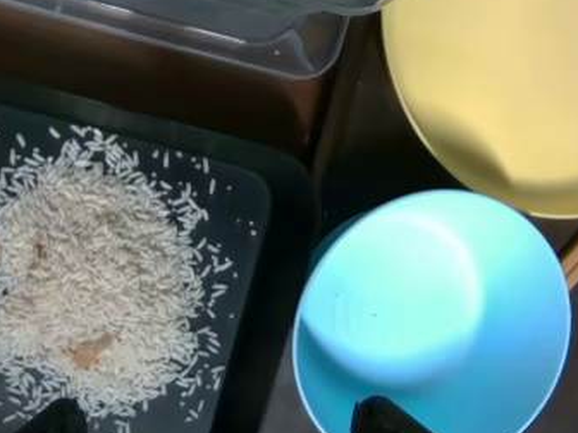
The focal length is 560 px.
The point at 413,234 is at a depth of 0.272 meters.
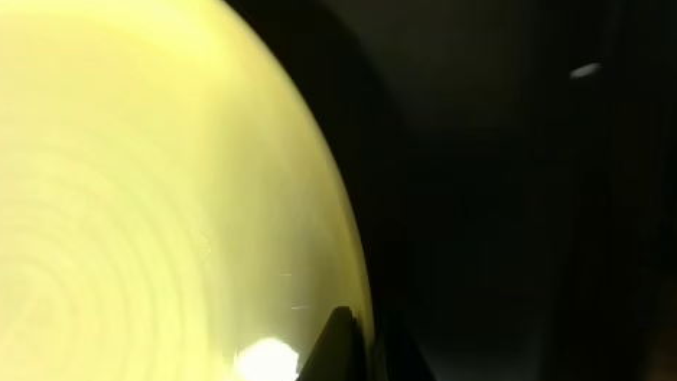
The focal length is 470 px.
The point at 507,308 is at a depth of 0.107 meters.
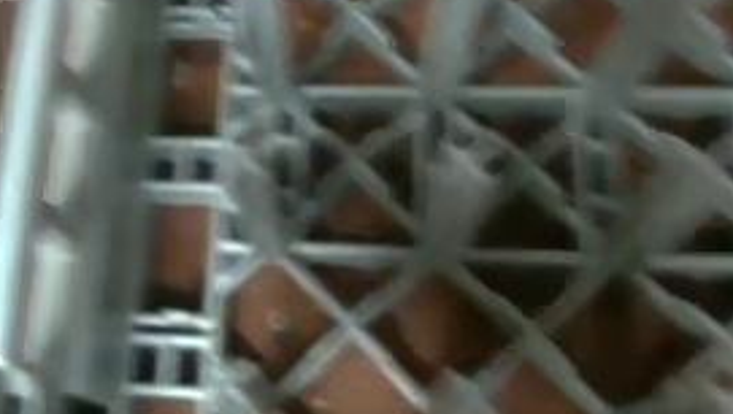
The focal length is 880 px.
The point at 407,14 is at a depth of 0.316 meters.
